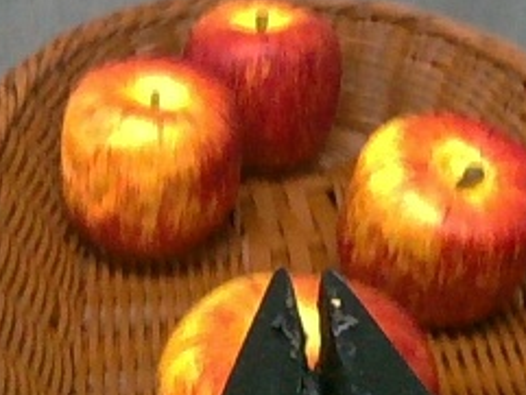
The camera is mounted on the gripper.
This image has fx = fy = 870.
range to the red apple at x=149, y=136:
12 inches
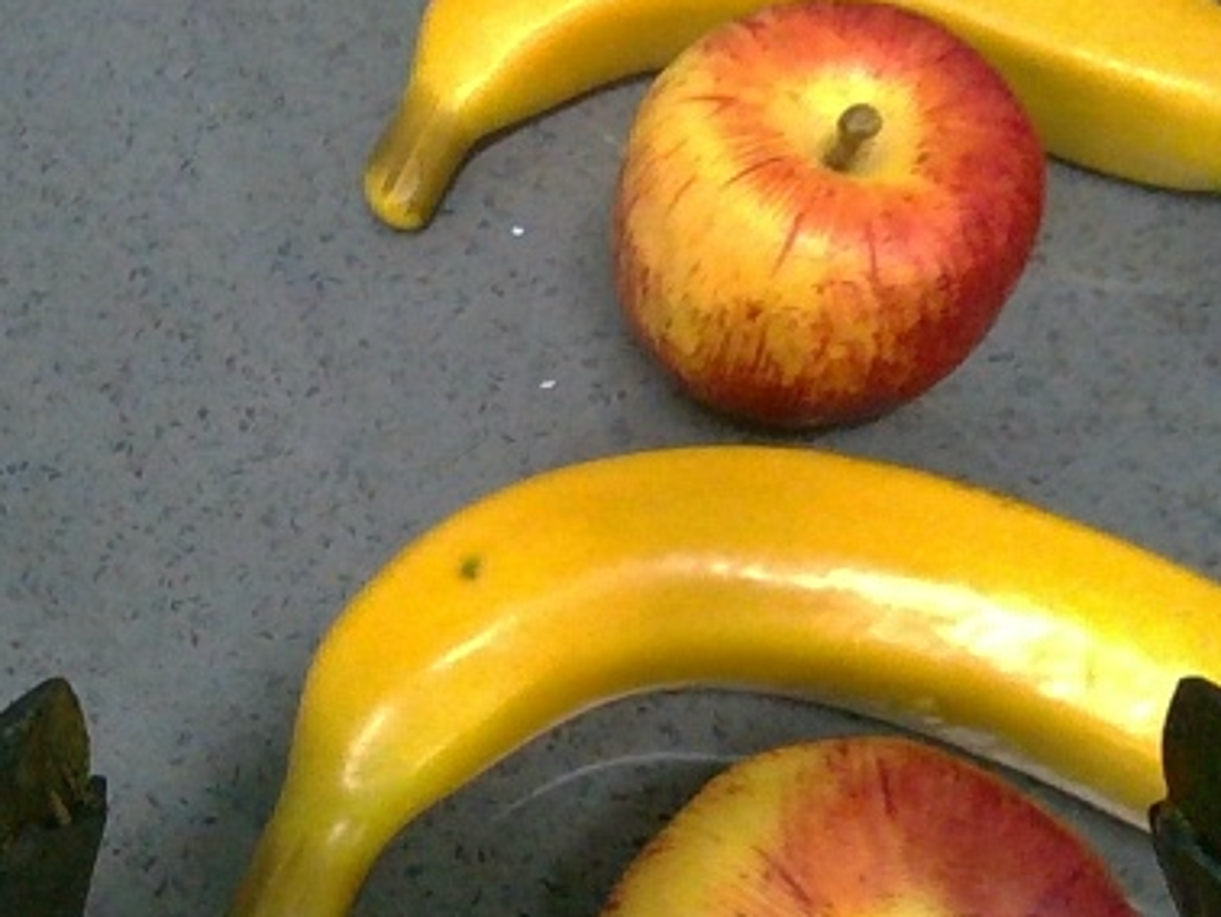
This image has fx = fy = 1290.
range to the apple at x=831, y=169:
8 inches
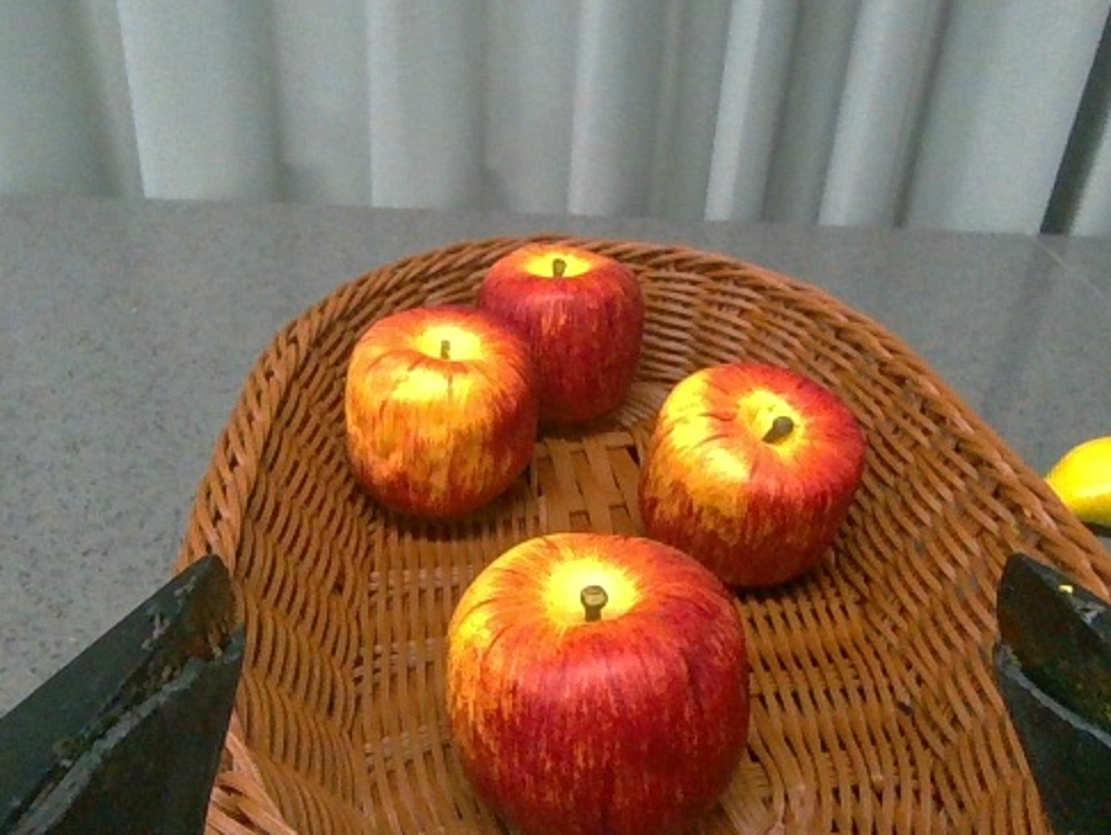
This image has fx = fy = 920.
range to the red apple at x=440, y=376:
12 inches
